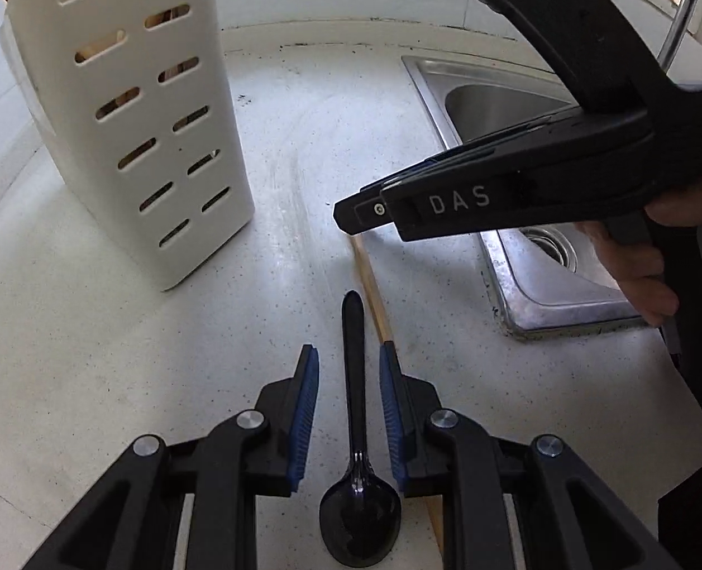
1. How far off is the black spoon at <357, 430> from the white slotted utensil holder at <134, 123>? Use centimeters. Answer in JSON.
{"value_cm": 14.9}
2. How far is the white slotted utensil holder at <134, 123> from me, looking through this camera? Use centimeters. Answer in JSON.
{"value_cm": 9.8}
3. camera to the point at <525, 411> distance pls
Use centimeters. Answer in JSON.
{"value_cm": 13.8}
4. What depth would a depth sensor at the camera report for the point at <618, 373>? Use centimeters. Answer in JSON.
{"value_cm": 14.6}
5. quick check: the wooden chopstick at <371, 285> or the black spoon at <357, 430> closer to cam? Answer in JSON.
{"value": "black spoon"}
